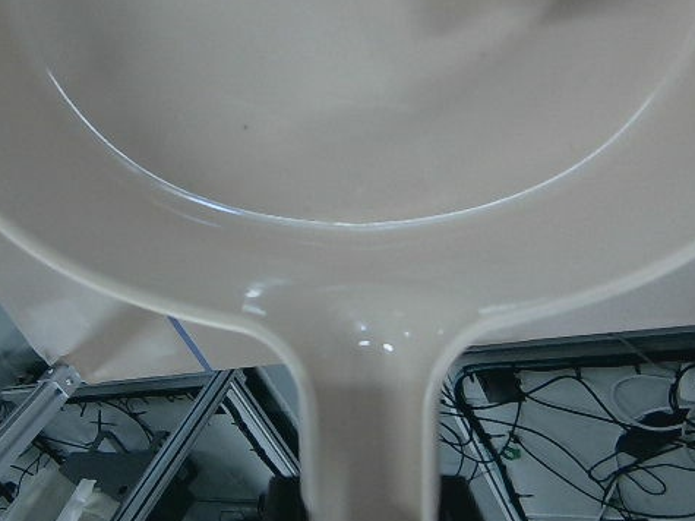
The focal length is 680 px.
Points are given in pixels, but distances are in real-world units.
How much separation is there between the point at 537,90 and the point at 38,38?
137mm

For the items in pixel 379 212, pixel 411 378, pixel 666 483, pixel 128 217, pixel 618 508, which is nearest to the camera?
pixel 411 378

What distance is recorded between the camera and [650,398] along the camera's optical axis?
54.66 inches

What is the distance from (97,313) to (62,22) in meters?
0.55

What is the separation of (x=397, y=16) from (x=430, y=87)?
0.02 m

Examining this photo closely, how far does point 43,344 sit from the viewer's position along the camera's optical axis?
76.0cm

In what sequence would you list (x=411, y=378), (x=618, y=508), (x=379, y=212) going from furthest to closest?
(x=618, y=508) → (x=379, y=212) → (x=411, y=378)

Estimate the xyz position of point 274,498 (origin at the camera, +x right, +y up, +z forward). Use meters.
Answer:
(-0.016, -0.051, 0.144)

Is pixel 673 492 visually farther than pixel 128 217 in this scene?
Yes

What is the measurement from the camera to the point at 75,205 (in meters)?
0.17

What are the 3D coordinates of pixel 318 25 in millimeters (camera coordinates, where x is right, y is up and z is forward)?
(-8, 65, 189)

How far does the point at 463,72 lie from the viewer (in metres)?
0.19

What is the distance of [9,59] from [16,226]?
0.06 meters

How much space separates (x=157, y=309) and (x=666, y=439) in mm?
1523

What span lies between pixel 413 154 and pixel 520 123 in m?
0.03

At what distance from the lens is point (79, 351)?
29.20 inches

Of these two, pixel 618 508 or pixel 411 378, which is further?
pixel 618 508

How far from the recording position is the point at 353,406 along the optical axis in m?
0.14

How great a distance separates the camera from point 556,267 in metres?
0.16

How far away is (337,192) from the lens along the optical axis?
19.6cm

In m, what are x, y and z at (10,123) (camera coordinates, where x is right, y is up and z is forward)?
(-0.085, 0.034, 0.167)

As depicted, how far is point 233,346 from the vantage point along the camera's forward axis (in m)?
0.64

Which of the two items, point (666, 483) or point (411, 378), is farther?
point (666, 483)
